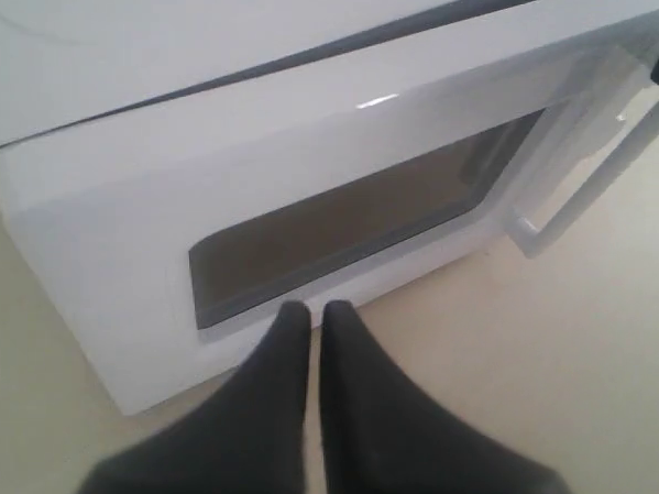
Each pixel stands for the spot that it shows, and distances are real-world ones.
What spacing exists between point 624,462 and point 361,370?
0.413m

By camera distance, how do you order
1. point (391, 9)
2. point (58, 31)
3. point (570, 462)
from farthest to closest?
point (570, 462)
point (391, 9)
point (58, 31)

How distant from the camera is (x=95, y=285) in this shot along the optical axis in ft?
0.691

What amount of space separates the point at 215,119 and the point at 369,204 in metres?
0.148

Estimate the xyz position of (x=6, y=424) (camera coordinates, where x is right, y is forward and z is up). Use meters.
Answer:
(-0.217, 0.372, -0.119)

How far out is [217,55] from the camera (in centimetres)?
20.0

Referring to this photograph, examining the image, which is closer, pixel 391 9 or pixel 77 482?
pixel 391 9

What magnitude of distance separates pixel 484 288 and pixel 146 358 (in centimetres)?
29.6

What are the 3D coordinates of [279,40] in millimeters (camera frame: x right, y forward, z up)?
(-19, 209, 81)

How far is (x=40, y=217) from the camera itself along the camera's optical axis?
16.8cm

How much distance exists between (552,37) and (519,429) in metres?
0.296

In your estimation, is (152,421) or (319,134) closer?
(319,134)

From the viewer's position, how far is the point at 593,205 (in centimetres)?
54.3

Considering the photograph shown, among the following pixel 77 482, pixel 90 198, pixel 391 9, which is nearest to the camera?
pixel 90 198

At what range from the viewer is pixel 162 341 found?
0.946 ft

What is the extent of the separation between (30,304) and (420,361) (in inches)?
11.95

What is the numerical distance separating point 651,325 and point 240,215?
0.413 metres

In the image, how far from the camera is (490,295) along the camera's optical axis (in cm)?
47.3

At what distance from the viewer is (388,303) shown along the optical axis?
45.6 cm

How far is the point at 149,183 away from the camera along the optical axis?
178 mm

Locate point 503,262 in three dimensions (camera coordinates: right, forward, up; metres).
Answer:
(0.157, 0.493, -0.014)

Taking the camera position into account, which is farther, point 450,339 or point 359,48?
point 450,339

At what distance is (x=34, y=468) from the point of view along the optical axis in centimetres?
36.1
